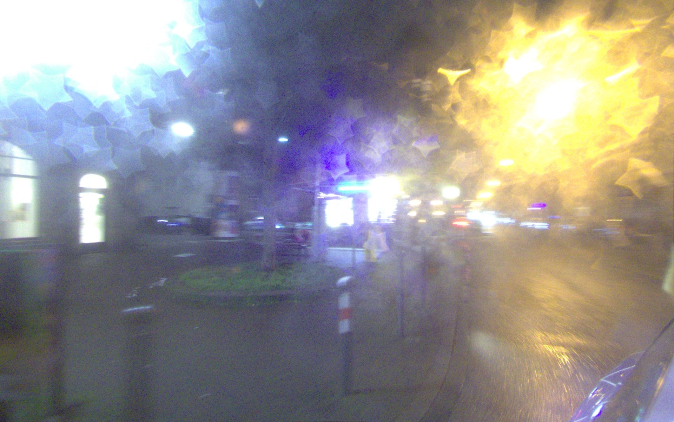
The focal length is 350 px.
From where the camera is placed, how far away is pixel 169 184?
43646 millimetres

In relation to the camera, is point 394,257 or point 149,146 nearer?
point 394,257

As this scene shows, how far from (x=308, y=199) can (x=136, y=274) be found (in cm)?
2843

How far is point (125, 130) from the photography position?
12.9m

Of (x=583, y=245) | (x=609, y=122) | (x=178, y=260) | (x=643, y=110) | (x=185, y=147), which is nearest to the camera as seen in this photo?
(x=178, y=260)

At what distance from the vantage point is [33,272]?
27.4ft

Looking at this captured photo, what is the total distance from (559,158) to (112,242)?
6154 cm

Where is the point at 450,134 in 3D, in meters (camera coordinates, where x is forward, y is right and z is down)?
(40.33, 13.65, -8.01)

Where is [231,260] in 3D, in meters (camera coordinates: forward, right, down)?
(10.62, -3.08, 1.57)

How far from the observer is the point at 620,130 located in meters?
31.8

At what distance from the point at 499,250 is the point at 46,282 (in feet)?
49.3

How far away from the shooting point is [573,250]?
14.3 meters

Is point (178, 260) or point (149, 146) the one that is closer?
point (178, 260)

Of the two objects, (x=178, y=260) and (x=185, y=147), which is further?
(x=185, y=147)

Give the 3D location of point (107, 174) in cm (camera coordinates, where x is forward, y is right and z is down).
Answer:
(1259, -814, -112)

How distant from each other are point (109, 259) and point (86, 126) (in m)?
4.61

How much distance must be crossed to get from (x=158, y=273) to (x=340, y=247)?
25.5 ft

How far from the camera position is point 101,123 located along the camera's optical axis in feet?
40.5

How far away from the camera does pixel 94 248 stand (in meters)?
12.3

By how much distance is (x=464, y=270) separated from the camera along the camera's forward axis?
9.60m

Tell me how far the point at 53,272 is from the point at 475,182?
71802 millimetres

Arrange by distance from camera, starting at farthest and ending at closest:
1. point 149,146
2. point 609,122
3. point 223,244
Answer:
point 609,122 > point 223,244 > point 149,146

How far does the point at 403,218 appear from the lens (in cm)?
1383
